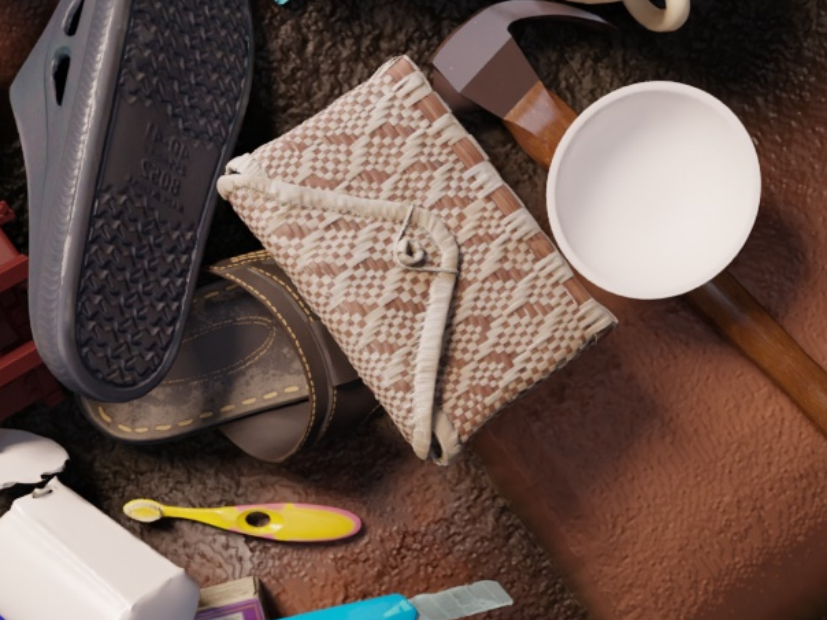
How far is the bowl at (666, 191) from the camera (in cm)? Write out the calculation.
Opposite edges: (652, 81), (652, 300)
Actual span: about 11.5 cm
Apparent span = 300 - 81 = 219 px
Focal length: about 1260 px
Depth = focal length * actual span / apparent span = 1260 * 11.5 / 219 = 66.2 cm
